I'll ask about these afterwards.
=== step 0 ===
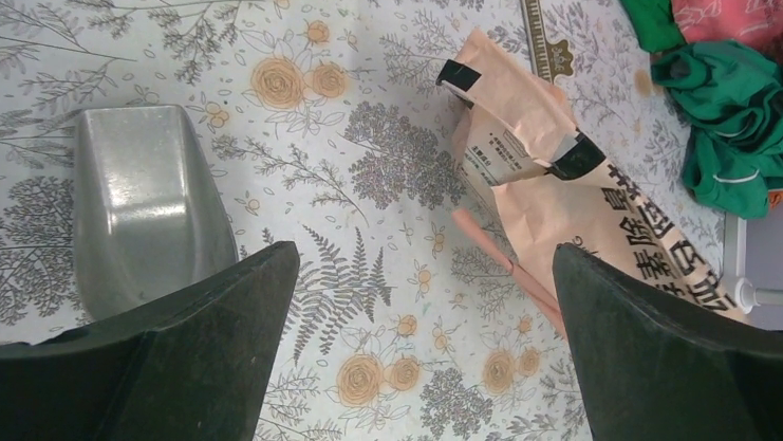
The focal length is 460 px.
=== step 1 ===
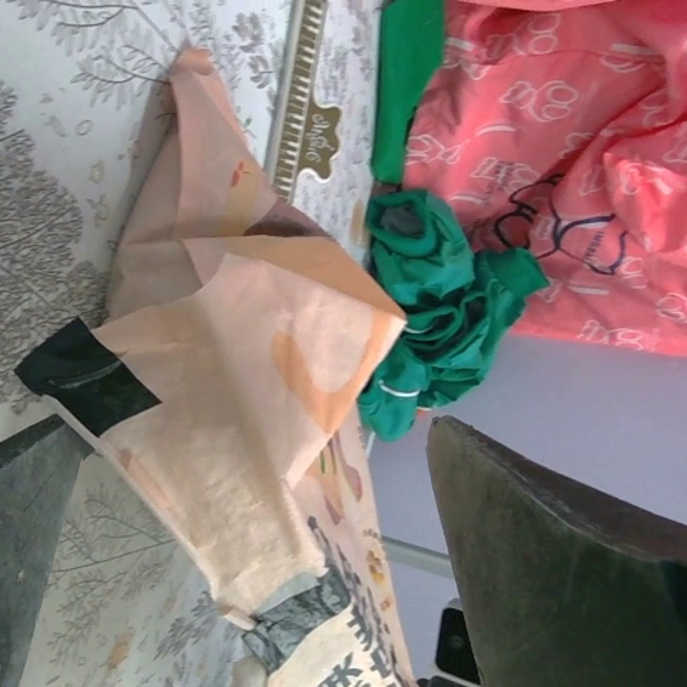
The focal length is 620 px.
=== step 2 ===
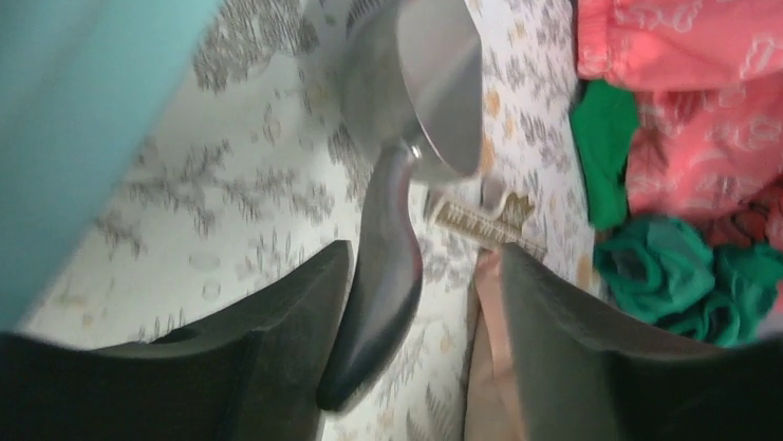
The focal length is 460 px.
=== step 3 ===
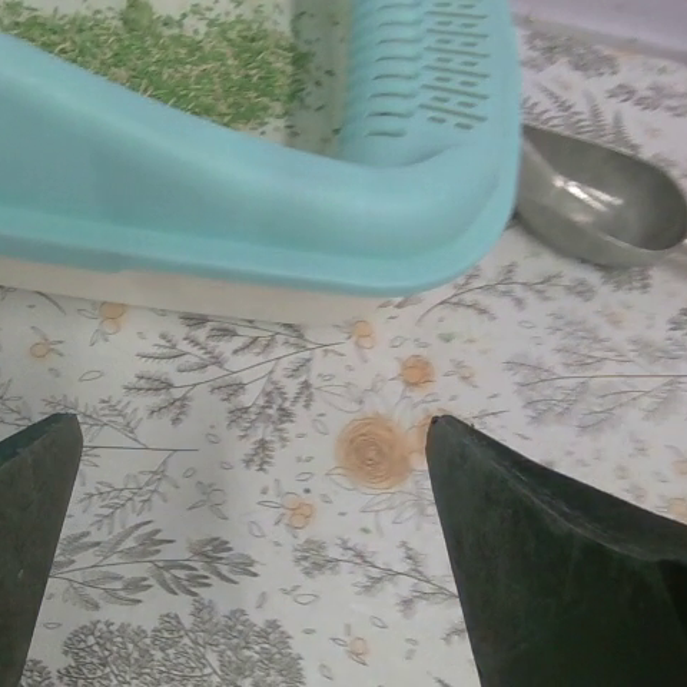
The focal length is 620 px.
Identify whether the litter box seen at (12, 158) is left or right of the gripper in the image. left
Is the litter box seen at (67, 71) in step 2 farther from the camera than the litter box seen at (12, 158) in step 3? no
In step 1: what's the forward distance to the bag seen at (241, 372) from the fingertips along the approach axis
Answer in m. 0.020
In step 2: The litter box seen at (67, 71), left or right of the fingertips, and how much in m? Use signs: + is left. +0.041
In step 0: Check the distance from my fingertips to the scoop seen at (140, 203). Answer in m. 0.219
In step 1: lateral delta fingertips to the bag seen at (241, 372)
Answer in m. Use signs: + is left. +0.004
